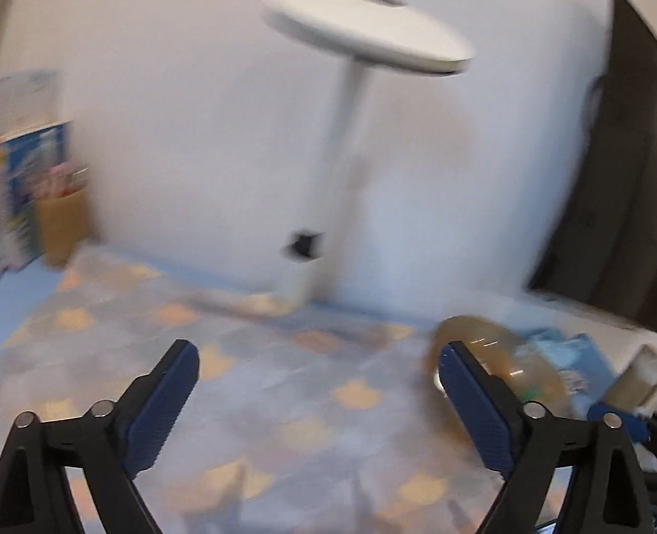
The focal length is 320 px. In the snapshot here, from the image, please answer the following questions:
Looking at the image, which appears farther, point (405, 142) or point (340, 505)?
point (405, 142)

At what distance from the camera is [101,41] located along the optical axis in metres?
0.291

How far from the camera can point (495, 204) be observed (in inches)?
17.95

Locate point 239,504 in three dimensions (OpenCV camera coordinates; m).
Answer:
(-0.074, 0.207, 0.208)

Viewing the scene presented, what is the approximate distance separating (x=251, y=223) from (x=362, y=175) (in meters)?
0.175

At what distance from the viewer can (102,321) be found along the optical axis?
1.064ft

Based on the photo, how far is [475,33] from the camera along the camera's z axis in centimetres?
32.2

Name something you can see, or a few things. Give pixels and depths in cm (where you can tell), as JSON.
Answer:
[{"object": "white desk lamp", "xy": [361, 30]}, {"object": "dark TV screen", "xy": [637, 199]}, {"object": "bowl", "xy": [525, 368], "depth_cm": 42.9}]

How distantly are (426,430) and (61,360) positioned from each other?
43.7cm

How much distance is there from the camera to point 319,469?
0.869 ft

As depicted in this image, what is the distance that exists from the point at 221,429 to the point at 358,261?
1.039 feet

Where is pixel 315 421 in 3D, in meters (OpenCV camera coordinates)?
(-0.013, 0.169, 0.316)

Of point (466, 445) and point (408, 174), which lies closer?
point (466, 445)

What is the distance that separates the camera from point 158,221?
1.440 ft

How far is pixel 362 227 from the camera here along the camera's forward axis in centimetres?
46.5

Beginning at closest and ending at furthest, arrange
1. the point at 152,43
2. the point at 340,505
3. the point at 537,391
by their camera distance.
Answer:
the point at 340,505 < the point at 152,43 < the point at 537,391

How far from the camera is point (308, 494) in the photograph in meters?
0.237

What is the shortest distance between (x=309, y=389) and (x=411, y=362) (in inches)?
6.71
